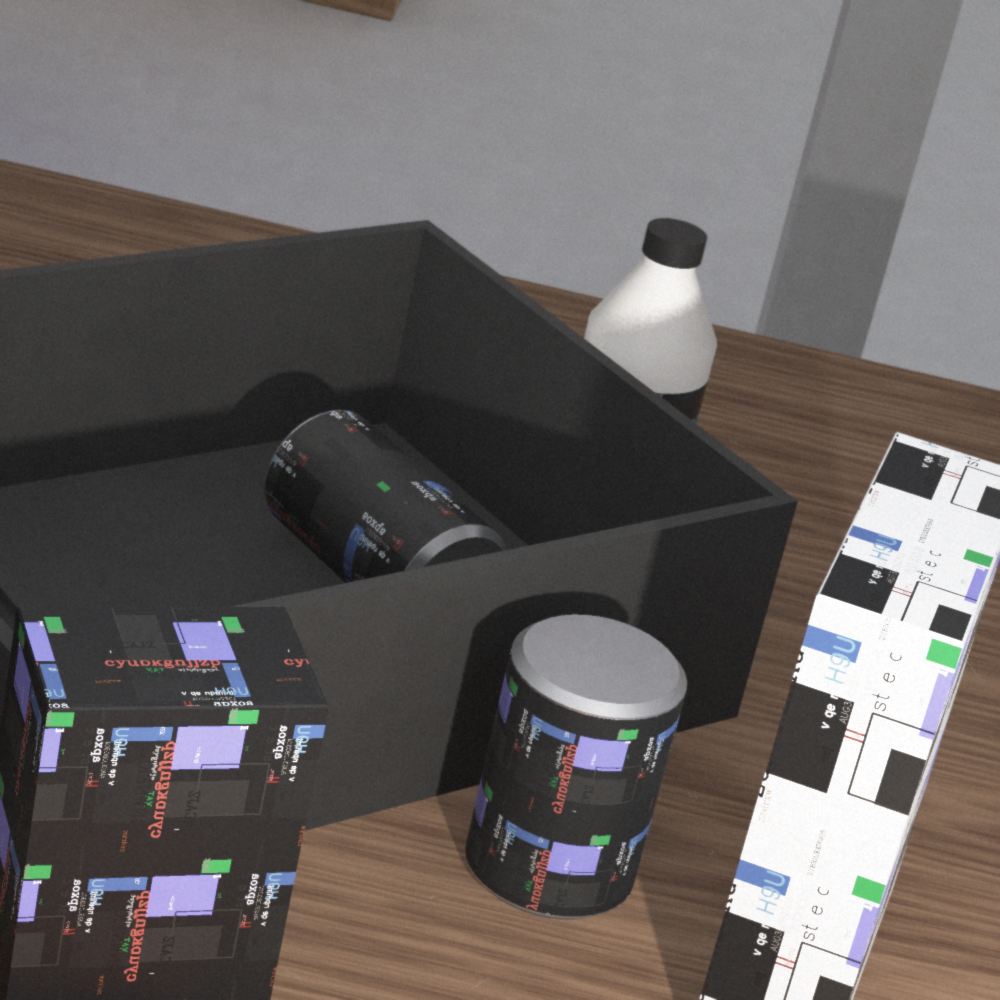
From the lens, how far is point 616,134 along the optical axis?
426.5cm

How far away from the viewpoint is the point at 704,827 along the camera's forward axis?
4.266 feet

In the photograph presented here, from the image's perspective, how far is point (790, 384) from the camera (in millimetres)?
1719

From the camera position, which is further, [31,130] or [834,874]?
[31,130]

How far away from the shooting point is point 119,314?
142.2cm

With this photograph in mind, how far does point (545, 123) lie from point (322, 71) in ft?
1.100

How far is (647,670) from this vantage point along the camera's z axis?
119.4 cm

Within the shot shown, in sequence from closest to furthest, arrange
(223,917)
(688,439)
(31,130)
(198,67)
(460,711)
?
1. (223,917)
2. (460,711)
3. (688,439)
4. (31,130)
5. (198,67)

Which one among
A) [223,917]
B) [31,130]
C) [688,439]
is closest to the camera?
[223,917]

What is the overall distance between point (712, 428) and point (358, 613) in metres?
0.499

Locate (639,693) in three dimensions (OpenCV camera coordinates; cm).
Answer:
(5.7, 7.8, 117.8)

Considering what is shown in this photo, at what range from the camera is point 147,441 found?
147.5 cm

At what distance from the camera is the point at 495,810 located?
3.963ft

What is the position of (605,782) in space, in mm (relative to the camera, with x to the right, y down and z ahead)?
(43, 115, 1182)

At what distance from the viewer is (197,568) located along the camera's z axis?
1.402 m

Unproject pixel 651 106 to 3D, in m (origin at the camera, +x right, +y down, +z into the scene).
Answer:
(0.229, -0.595, 4.393)

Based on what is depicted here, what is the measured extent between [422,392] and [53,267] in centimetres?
23.4

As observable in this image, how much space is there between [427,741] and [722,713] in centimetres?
18.2

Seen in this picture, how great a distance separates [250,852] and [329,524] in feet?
1.151

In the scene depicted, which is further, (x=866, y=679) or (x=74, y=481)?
(x=74, y=481)

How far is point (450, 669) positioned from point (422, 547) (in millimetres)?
115

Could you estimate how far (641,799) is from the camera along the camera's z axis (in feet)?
3.932
